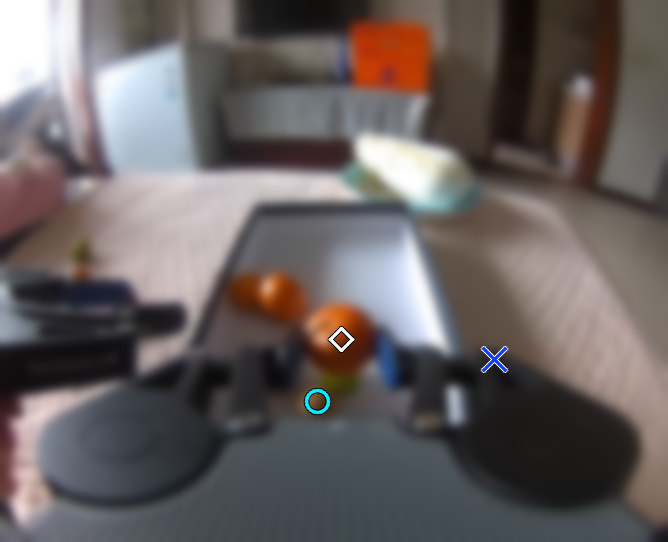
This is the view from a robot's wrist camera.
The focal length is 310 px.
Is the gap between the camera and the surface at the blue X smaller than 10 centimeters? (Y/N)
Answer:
Y
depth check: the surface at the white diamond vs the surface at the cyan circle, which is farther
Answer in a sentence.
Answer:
Looking at the surface at the white diamond and the surface at the cyan circle, the one further back is the surface at the cyan circle.
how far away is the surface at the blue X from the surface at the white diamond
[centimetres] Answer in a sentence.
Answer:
The distance separating the surface at the white diamond and the surface at the blue X is roughly 6.6 centimeters.
